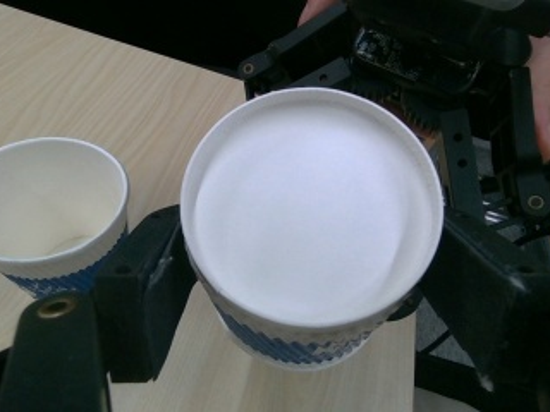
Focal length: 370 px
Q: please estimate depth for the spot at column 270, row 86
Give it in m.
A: Around 0.173 metres.
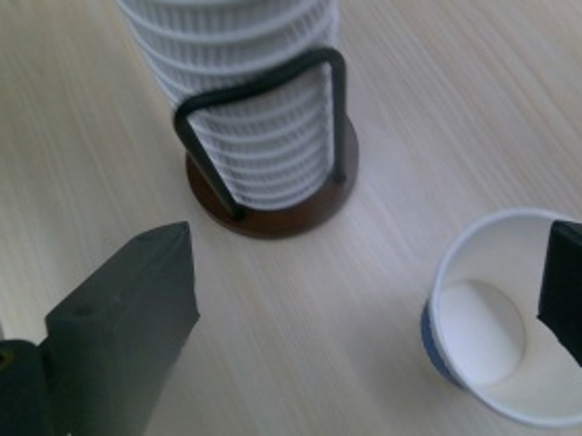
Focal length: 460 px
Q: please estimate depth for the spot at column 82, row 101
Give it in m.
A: Around 0.325 metres.
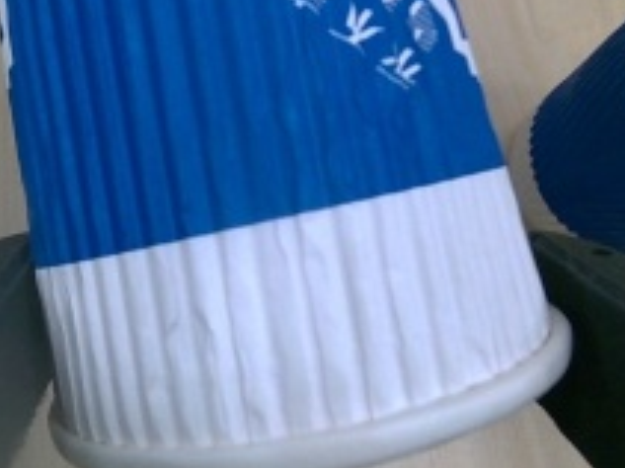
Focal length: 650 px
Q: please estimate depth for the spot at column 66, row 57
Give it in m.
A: Around 0.060 metres.
